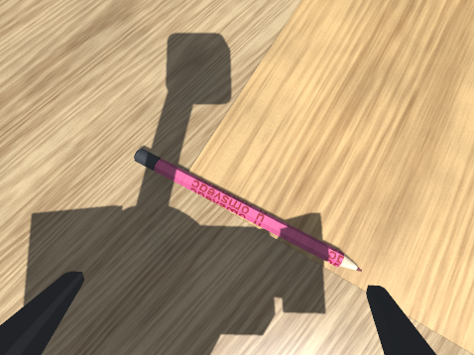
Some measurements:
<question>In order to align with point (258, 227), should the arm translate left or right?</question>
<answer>Right.</answer>
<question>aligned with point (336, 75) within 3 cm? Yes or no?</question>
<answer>No.</answer>
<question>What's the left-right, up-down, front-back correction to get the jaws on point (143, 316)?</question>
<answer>Left: 4.3 cm, then down: 4.7 cm, then forward: 2.5 cm.</answer>
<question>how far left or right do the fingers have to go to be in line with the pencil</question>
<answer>Right: 0.4 cm.</answer>
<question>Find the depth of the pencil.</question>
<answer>15.3 cm.</answer>
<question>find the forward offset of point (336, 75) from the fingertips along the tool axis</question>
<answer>11.2 cm.</answer>
